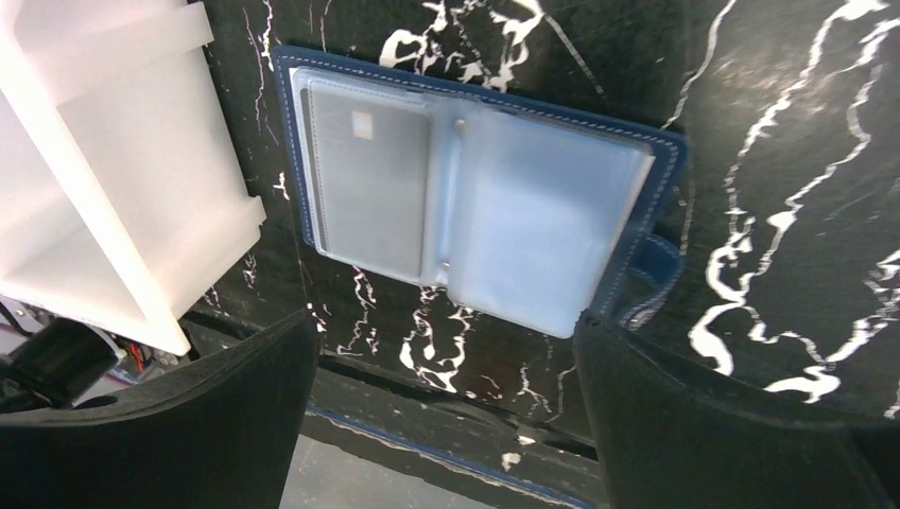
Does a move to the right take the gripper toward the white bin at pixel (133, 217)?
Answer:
no
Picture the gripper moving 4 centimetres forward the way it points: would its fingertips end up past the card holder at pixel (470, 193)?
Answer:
no
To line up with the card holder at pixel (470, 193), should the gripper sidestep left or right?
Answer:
right
